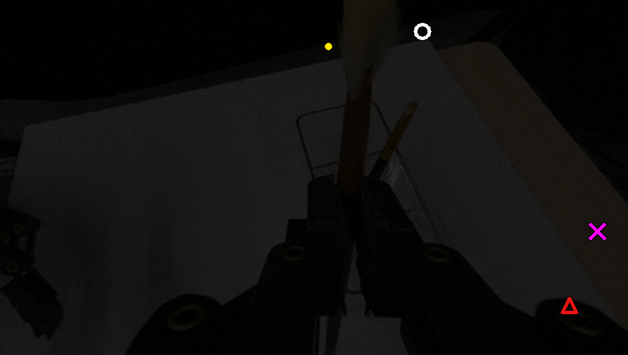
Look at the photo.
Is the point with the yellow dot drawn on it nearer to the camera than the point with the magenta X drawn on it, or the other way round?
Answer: point with the magenta X drawn on it
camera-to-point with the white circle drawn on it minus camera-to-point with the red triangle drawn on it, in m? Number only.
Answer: 1.353
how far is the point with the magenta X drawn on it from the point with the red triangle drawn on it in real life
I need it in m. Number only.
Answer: 0.354
